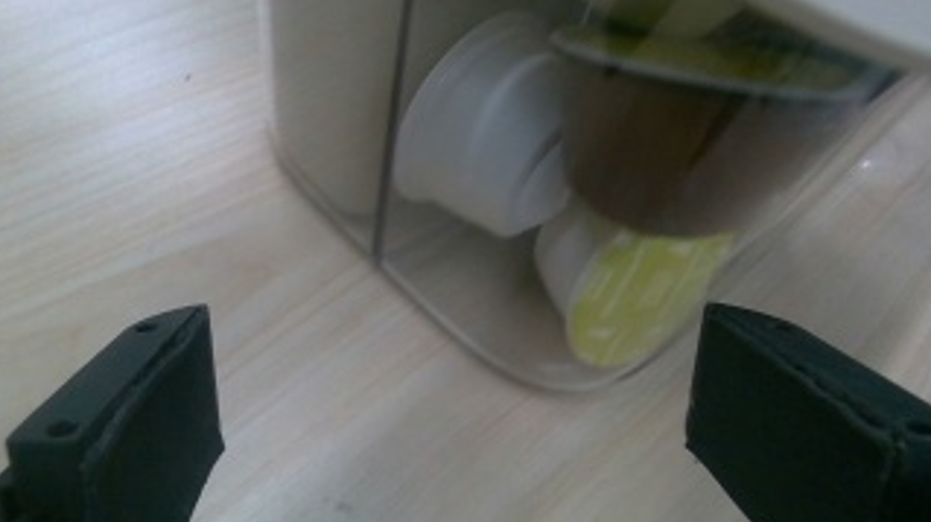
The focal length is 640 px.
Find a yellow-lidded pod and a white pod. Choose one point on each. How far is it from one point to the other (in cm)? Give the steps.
Yellow-lidded pod: pixel (631, 261), depth: about 14.8 cm
White pod: pixel (488, 141), depth: about 13.8 cm
Gap across the image: about 4.3 cm
Depth gap = 14.8 - 13.8 = 1.0 cm
Distance = sqrt(gap across the image^2 + depth gap^2) = sqrt(4.3^2 + 1.0^2) = 4.4 cm
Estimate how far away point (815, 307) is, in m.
0.206
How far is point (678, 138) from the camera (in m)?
0.103
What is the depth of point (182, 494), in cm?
8.8
